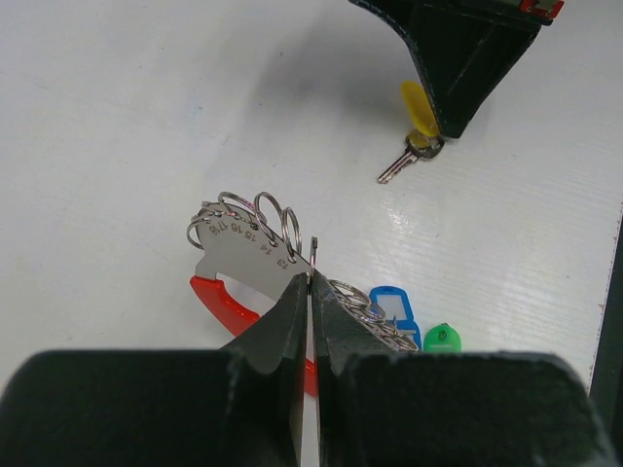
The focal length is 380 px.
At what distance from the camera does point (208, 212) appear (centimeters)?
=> Depth: 16.6 cm.
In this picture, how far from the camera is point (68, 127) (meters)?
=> About 0.297 m from the camera.
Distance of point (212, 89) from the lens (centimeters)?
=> About 29.5 cm from the camera.
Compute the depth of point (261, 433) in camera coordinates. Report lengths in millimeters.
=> Somewhere near 50 mm.
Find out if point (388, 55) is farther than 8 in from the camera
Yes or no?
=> Yes
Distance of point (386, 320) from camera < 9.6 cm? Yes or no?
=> No
